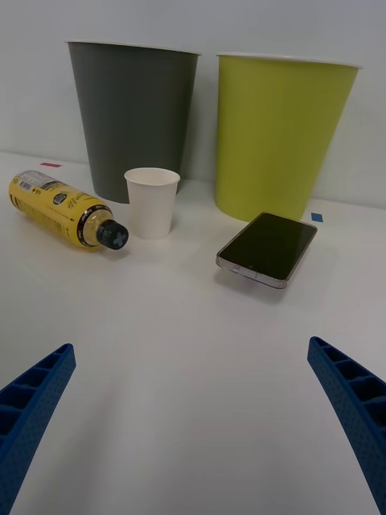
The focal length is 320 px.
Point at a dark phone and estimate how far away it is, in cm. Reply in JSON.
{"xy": [268, 249], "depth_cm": 35.7}
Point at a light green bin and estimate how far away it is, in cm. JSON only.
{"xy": [277, 133], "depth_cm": 42.9}
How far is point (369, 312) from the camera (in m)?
0.338
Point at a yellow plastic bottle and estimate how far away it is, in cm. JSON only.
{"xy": [62, 208], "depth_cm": 37.8}
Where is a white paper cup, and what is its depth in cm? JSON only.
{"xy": [153, 201], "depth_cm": 39.9}
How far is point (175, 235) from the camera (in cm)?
45.4
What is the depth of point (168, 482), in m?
0.184
